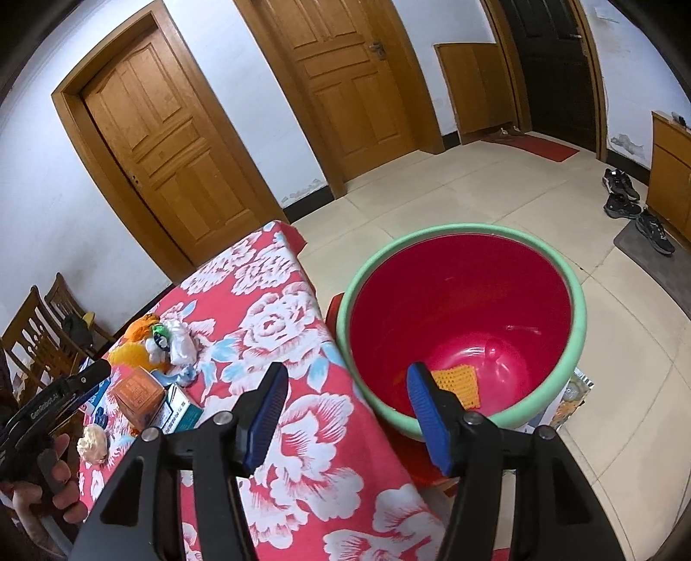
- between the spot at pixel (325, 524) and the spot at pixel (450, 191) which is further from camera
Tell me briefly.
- It would be the spot at pixel (450, 191).
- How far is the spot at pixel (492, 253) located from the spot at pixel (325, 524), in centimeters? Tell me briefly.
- It's about 31.9 cm.
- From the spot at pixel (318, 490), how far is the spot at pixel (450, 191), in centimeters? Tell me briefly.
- The distance is about 153.3 cm.
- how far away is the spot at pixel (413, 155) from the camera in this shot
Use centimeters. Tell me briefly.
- The depth is 187.4 cm.
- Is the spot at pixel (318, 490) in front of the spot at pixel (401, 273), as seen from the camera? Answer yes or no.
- Yes.
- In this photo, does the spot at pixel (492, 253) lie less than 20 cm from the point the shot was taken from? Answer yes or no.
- No.
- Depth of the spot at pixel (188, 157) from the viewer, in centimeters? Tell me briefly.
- The camera is 140.4 cm from the spot at pixel (188, 157).
